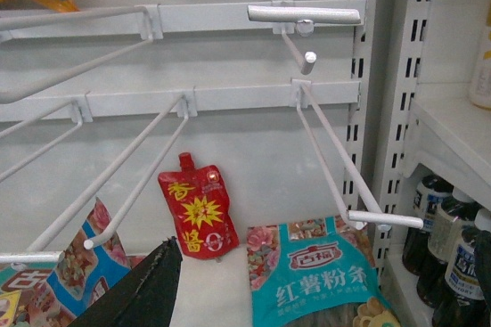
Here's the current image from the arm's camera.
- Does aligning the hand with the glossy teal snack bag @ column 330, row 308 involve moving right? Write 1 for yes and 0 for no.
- 1
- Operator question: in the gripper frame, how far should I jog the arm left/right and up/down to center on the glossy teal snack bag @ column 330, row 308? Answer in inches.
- 1.4 inches right, 11.2 inches down.
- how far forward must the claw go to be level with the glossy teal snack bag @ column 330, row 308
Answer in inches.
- 8.4 inches.
